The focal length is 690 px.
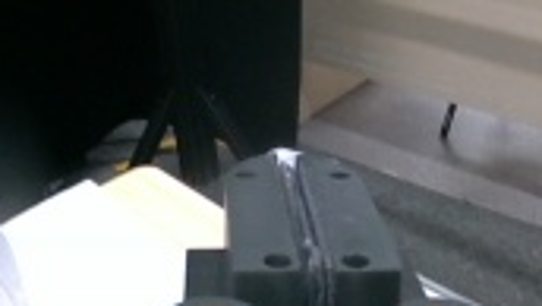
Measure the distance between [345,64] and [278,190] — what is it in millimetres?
1796

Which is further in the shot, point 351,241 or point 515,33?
point 515,33

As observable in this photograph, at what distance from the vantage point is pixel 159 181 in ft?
2.47

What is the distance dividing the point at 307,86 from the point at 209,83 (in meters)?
0.47

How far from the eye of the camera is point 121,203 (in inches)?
27.29

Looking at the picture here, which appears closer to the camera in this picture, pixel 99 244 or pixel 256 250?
pixel 256 250

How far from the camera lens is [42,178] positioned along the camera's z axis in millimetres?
1797

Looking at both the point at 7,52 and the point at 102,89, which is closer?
the point at 7,52

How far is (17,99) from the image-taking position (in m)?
1.65

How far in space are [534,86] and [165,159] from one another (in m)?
1.01

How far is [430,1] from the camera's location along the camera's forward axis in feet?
5.26

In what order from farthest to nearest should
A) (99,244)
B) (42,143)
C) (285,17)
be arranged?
(42,143) > (285,17) > (99,244)

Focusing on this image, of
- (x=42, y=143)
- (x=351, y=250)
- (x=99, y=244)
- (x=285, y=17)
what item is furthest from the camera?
(x=42, y=143)

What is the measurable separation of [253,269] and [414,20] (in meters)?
1.65

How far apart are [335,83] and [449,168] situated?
0.51 m

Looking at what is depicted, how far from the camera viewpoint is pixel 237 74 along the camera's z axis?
1657mm

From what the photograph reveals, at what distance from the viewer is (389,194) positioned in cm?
179.2

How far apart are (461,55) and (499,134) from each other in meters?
0.47

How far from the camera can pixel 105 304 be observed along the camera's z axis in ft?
1.87

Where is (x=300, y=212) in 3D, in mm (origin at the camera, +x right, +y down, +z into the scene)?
(4, 8, 95)

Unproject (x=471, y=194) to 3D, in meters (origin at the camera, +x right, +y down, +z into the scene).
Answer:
(0.504, 0.105, 1.774)

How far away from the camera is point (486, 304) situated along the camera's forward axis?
4.729 ft

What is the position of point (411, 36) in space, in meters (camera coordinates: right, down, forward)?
(0.333, -0.280, 1.679)
